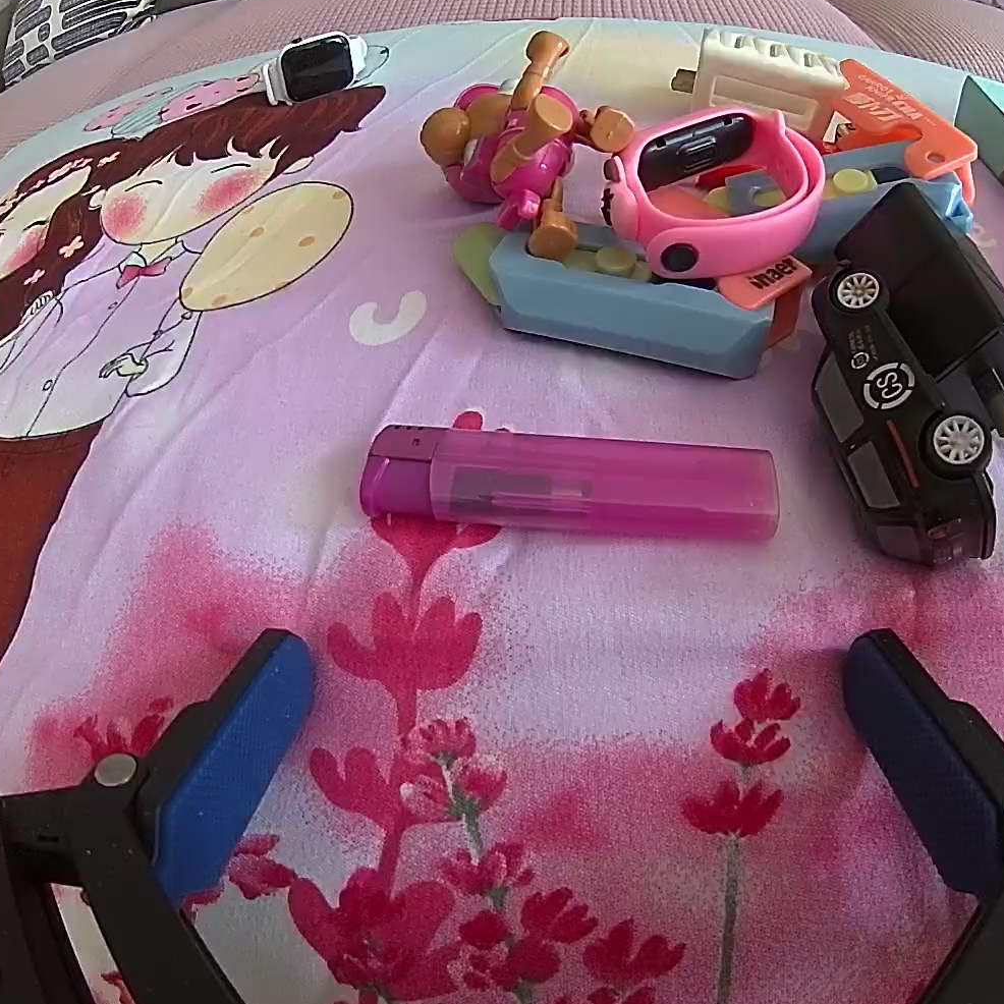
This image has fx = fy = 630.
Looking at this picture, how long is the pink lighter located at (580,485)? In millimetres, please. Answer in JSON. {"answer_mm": 79}
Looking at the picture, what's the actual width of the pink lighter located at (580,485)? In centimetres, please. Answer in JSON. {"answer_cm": 2}
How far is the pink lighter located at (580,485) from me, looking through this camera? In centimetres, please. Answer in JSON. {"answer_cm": 12}
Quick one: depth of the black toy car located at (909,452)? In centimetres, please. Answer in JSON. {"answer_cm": 10}
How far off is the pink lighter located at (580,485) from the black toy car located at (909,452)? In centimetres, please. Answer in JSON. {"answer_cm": 6}
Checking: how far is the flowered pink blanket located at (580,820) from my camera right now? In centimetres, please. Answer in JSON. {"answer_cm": 9}
